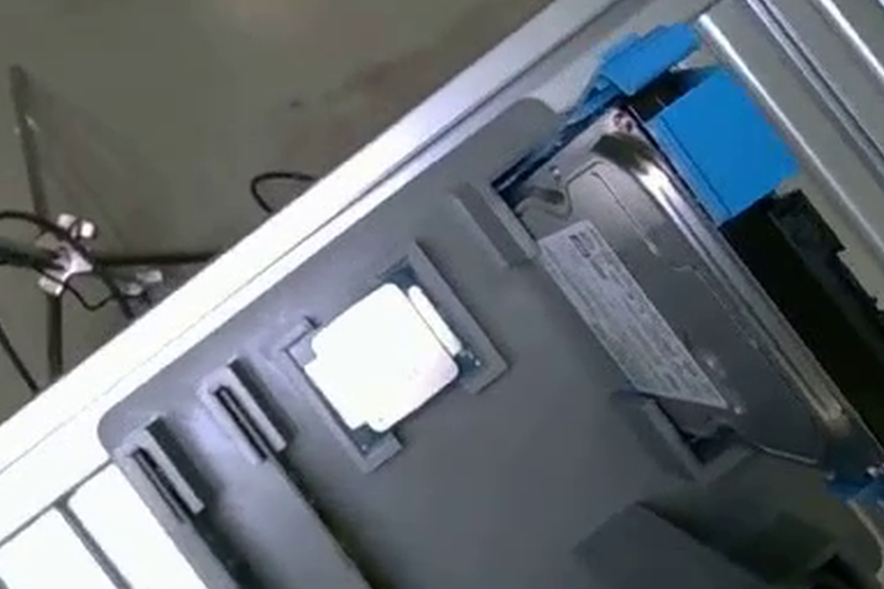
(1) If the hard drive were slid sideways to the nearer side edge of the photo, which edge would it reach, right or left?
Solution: Right
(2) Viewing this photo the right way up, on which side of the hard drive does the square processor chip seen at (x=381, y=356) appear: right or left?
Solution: Left
